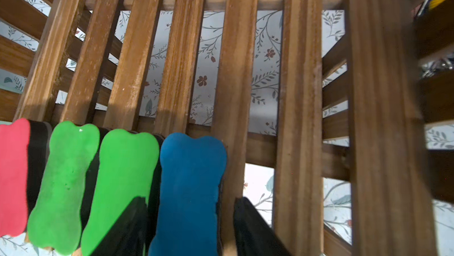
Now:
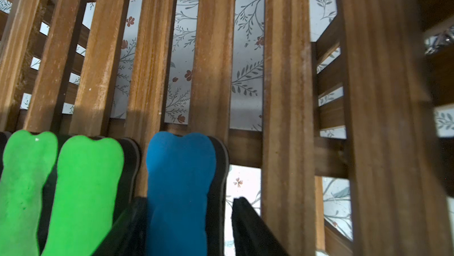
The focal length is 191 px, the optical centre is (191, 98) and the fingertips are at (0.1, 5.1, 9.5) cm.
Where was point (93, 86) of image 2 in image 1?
[126, 86]
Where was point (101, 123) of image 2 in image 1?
[132, 120]
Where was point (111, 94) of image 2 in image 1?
[141, 95]
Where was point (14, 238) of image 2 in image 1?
[59, 214]
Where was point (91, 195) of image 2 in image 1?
[130, 180]
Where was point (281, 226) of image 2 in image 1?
[291, 216]
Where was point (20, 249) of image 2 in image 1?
[64, 224]
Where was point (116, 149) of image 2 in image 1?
[153, 142]
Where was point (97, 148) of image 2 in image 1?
[135, 140]
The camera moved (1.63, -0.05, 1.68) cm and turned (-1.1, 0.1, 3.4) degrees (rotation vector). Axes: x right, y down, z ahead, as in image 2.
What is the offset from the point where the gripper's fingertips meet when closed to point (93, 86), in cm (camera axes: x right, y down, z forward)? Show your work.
In image 1: (126, 86)
Lens distortion: small
Without the rotation = (126, 86) rotated by (1.1, -0.1, -3.4) degrees = (125, 86)
Shift in x = 125 - 93 = 32 px
Pixels from centre = 125 - 191 = -66 px
Depth = (focal length * move right - pixels from centre * move ahead) / shift = (191 * 1.63 - (-66) * 1.68) / 32 = (311.33 - (-110.88)) / 32 = 422.21 / 32 = 13.2 cm
Right of the camera = (x - centre x) * depth / focal length = (93 - 191) * 13.2 / 191 = -6.8 cm
Down from the camera = (y - centre y) * depth / focal length = (86 - 98) * 13.2 / 191 = -0.8 cm
From the fingertips = (right, down, depth) - fingertips = (-6.8, -0.8, 13.2) - (0.1, 5.1, 9.5) = (-6.9, -5.9, 3.7) cm
Between the fingers? no
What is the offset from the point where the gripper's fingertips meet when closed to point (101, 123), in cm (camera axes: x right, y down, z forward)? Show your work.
In image 1: (132, 120)
Lens distortion: small
Without the rotation = (132, 120) rotated by (1.1, -0.1, -3.4) degrees = (133, 120)
Shift in x = 133 - 101 = 32 px
Pixels from centre = 133 - 191 = -58 px
Depth = (focal length * move right - pixels from centre * move ahead) / shift = (191 * 1.63 - (-58) * 1.68) / 32 = (311.33 - (-97.44)) / 32 = 408.77 / 32 = 12.8 cm
Right of the camera = (x - centre x) * depth / focal length = (101 - 191) * 12.8 / 191 = -6.0 cm
Down from the camera = (y - centre y) * depth / focal length = (123 - 98) * 12.8 / 191 = 1.7 cm
From the fingertips = (right, down, depth) - fingertips = (-6.0, 1.7, 12.8) - (0.1, 5.1, 9.5) = (-6.1, -3.4, 3.3) cm
Between the fingers? no
